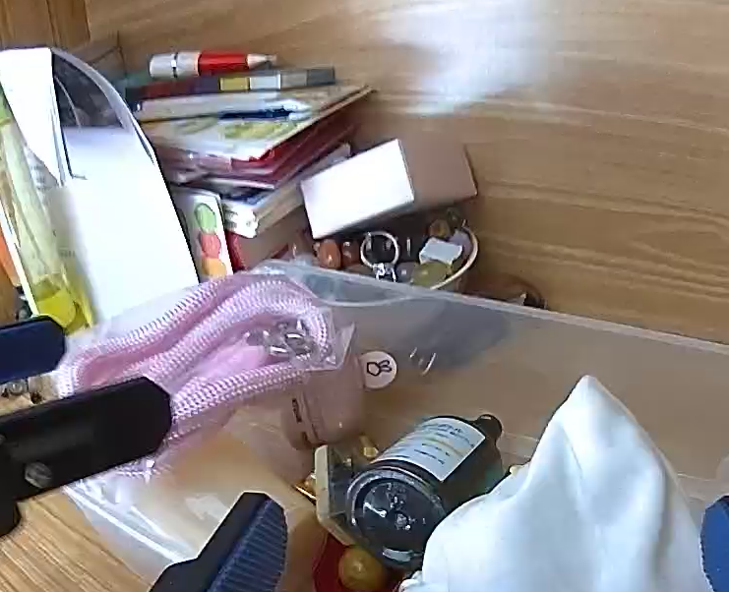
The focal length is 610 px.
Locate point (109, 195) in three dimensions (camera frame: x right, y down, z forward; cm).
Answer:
(-15.8, -6.3, 34.7)

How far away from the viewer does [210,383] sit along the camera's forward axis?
0.21 meters

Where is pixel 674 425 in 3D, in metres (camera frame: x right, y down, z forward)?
(0.128, 0.053, 0.224)

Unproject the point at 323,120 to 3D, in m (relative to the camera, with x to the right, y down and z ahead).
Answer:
(-0.027, -0.102, 0.346)

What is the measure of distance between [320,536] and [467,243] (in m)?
0.19

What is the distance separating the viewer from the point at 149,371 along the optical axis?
0.726 feet

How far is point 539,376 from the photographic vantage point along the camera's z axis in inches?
9.92

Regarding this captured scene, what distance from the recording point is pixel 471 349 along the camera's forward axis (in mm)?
268

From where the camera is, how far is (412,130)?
14.24 inches

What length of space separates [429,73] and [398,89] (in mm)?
24

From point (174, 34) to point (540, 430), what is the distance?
385 mm

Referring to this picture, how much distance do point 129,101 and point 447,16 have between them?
0.747 ft

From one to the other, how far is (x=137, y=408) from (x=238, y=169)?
19.8 centimetres

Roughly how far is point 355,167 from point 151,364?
0.485 feet

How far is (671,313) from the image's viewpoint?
322mm

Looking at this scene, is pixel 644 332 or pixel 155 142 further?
pixel 155 142

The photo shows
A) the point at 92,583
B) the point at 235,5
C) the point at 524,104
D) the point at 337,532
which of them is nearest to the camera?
the point at 337,532

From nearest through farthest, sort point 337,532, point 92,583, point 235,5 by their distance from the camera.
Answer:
point 337,532 < point 92,583 < point 235,5

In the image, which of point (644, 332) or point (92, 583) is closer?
point (644, 332)

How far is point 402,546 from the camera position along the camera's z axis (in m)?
0.19

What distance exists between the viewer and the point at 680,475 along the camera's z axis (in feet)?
0.77

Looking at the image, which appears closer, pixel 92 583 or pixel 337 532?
pixel 337 532

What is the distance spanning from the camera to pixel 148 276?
36.6 cm
